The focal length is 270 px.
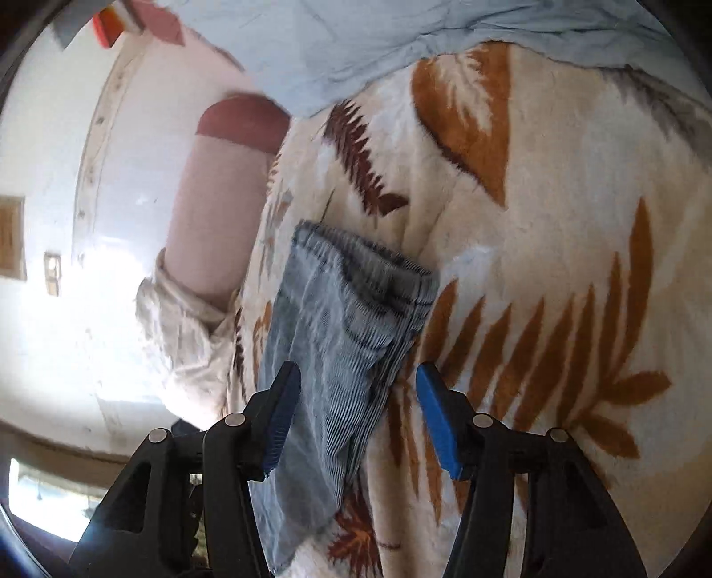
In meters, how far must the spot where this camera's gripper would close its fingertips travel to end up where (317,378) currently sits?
0.07

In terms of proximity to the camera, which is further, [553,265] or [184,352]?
[184,352]

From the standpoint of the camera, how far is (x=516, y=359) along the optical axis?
94 millimetres

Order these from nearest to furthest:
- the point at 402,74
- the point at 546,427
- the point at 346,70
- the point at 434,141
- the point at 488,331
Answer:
the point at 546,427
the point at 488,331
the point at 434,141
the point at 402,74
the point at 346,70

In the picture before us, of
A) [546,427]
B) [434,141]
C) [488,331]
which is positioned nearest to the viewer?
[546,427]

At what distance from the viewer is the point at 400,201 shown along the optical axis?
165 mm

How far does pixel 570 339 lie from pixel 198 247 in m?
0.62

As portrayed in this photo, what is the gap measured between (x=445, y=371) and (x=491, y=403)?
29 mm

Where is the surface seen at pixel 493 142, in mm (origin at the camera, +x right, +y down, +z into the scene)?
(71, -78, 110)

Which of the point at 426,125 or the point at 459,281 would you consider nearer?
the point at 459,281

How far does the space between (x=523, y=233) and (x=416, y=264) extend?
6.2 cm

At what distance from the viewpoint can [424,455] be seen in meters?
0.12

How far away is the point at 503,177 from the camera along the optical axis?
0.349ft

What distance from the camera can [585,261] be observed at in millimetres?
72

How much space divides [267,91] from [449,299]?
0.43 m

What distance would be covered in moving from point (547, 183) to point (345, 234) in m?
0.15

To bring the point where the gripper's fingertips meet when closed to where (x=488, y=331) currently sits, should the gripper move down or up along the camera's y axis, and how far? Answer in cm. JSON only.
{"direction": "up", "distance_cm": 2.1}

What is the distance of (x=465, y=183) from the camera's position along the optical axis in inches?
4.96

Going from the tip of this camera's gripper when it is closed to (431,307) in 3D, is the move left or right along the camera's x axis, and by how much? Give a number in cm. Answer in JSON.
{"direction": "right", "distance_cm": 3.8}

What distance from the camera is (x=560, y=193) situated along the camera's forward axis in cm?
8.1

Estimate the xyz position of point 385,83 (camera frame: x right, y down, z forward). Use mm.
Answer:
(30, -202, 200)

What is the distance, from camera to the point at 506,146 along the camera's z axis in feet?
0.34

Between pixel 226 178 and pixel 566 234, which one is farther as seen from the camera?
pixel 226 178

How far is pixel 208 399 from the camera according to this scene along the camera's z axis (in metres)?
0.56

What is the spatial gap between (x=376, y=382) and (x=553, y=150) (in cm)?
14.2

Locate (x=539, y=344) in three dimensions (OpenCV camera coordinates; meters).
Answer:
(0.072, 0.018, 0.087)

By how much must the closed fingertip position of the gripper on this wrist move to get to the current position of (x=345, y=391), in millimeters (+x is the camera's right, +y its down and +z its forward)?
(-5, 9, -1)
